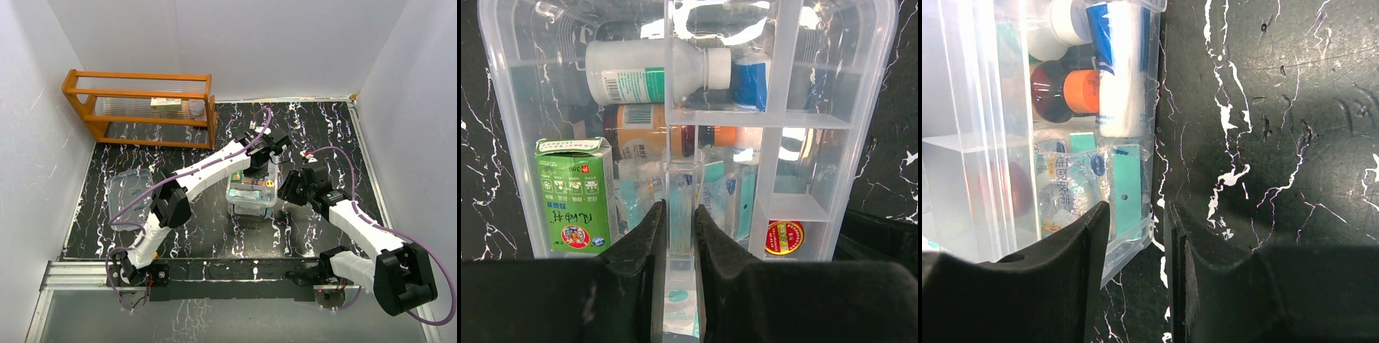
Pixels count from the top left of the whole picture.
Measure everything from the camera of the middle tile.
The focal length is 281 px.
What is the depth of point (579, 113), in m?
0.235
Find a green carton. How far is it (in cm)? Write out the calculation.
Position in the image: (575, 196)
Endpoints: (543, 199), (614, 192)
Apparent span = sqrt((614 - 543)^2 + (199 - 192)^2) = 71 px
Actual span ≈ 3.5 cm
Depth = focal length * actual span / apparent span = 281 * 3.5 / 71 = 13.9 cm
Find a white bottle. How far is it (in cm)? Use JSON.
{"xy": [647, 71], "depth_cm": 15.4}
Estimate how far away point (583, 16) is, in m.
0.209
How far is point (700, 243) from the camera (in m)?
0.093
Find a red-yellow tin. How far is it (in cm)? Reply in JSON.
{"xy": [783, 237], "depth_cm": 15.5}
